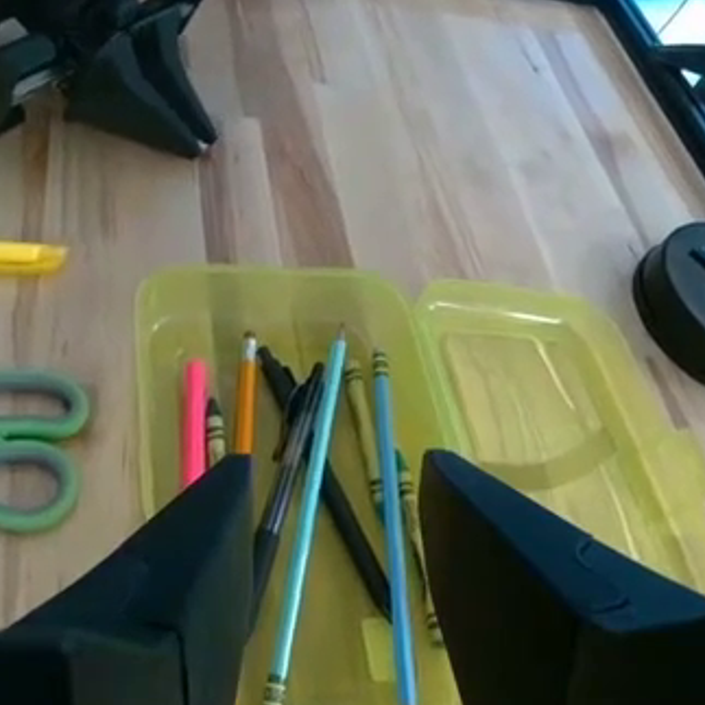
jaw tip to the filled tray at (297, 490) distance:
0.22m
